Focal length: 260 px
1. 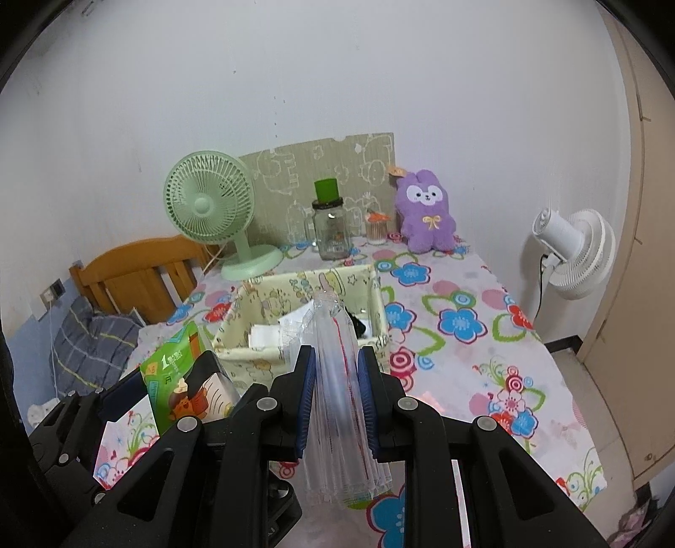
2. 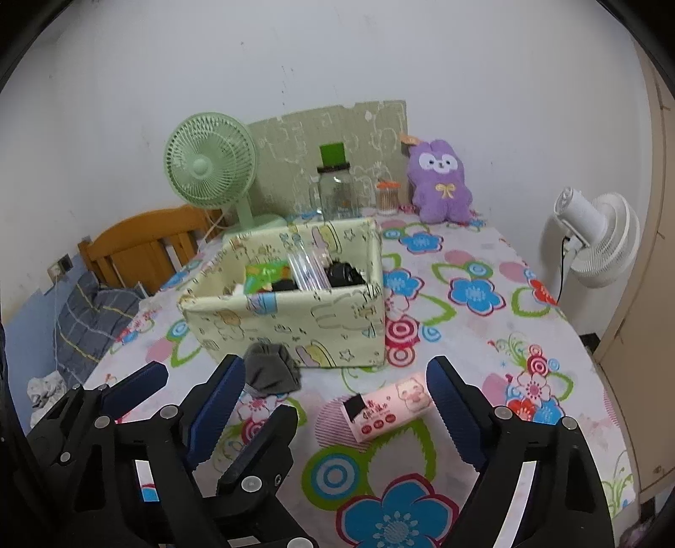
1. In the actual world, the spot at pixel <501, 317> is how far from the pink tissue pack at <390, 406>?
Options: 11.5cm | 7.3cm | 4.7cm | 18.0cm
18.0cm
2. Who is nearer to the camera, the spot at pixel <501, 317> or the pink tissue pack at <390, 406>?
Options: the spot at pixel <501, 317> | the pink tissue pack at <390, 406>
the pink tissue pack at <390, 406>
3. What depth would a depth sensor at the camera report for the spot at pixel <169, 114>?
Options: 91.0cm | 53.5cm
53.5cm
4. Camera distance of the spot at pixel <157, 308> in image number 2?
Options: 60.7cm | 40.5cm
40.5cm
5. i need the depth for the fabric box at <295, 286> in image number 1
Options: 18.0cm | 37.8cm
37.8cm
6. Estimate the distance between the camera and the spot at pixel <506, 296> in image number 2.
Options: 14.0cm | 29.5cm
29.5cm
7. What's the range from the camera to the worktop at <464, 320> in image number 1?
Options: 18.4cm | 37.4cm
37.4cm
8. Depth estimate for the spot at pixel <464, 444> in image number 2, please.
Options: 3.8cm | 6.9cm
6.9cm
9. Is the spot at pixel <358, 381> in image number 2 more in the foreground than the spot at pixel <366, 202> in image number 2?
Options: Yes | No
Yes
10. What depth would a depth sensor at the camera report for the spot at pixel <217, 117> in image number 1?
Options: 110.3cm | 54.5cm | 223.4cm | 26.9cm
54.5cm
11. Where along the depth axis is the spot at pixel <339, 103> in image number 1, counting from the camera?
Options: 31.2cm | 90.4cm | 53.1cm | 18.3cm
53.1cm
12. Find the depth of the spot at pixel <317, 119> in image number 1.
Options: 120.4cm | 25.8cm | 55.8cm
55.8cm
